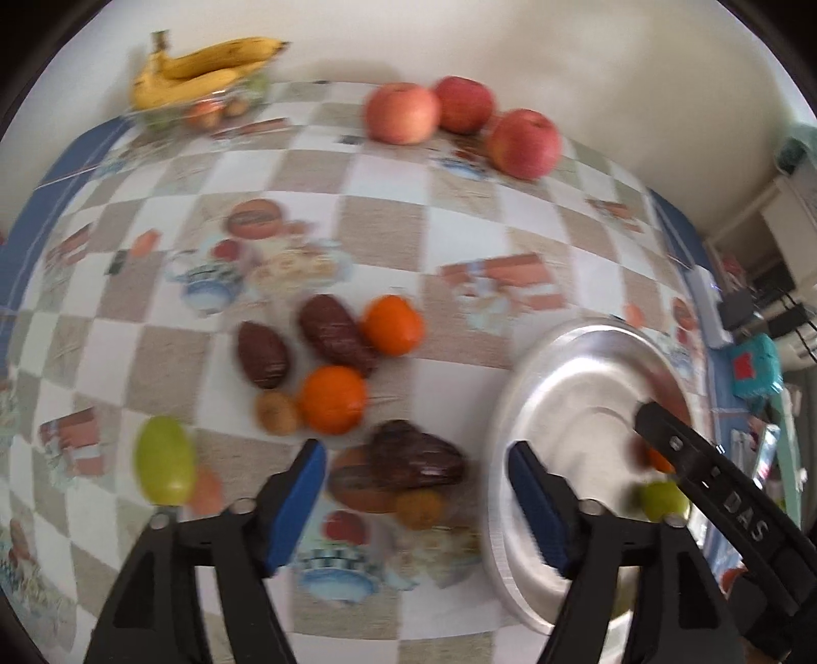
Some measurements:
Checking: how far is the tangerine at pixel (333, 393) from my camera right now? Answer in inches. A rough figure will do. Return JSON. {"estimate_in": 6}
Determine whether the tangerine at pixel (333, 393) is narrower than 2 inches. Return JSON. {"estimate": true}
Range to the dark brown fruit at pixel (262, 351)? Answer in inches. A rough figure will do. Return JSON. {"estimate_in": 6}
